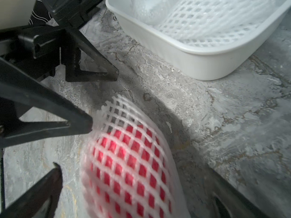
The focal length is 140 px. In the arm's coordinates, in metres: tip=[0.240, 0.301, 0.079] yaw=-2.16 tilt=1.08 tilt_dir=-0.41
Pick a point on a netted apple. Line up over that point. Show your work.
Netted apple: pixel (129, 165)
Where the gripper would land: (135, 177)
Offset right in the image ≈ -0.004 m
Offset up in the image ≈ 0.007 m
Image right, in the arm's axes = (cos(yaw), sin(yaw)) = (cos(-2.16), sin(-2.16)) = (-0.556, -0.831)
Image up, in the arm's axes = (-sin(yaw), cos(yaw)) = (0.831, -0.556)
Move = offset right × image right + offset up × image up = -0.004 × (-0.556, -0.831) + 0.007 × (0.831, -0.556) = (0.008, -0.001) m
New position = tip + move = (0.240, 0.301) + (0.008, -0.001) = (0.248, 0.300) m
Length of the move = √(0.008² + (-0.001)²) = 0.008 m
Lined up to begin with (within 0.02 m)? 0.008 < 0.02, so yes
